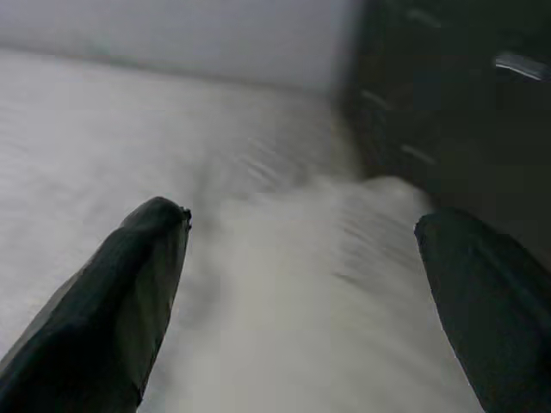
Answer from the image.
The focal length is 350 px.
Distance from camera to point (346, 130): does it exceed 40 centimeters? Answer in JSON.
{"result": true}
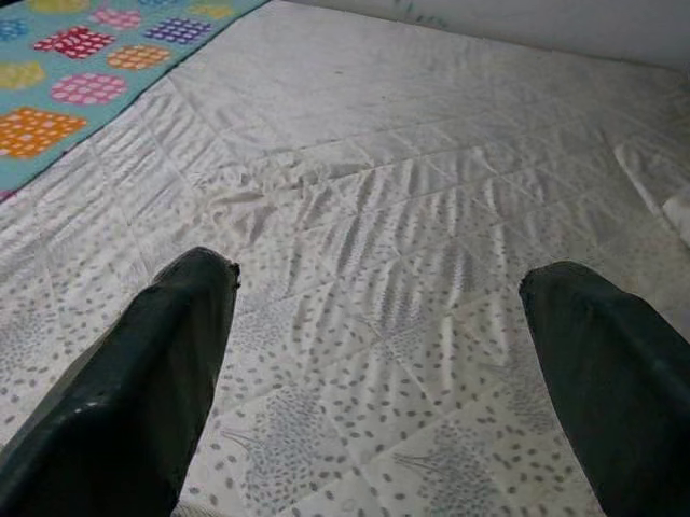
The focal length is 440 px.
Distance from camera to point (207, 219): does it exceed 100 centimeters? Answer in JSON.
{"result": false}
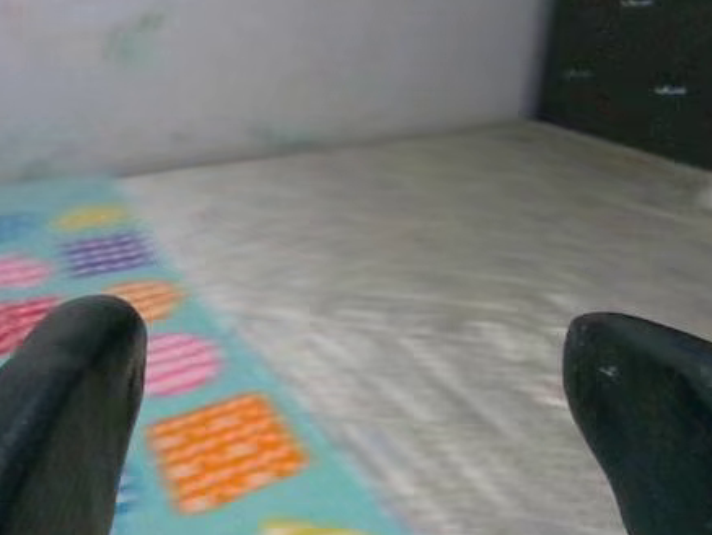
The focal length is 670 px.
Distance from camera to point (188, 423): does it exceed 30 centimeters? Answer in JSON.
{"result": true}
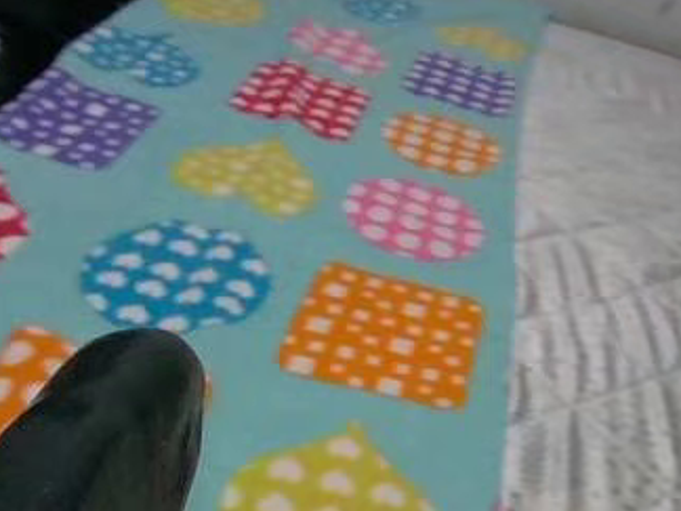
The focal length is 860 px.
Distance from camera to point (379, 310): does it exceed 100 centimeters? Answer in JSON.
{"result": false}
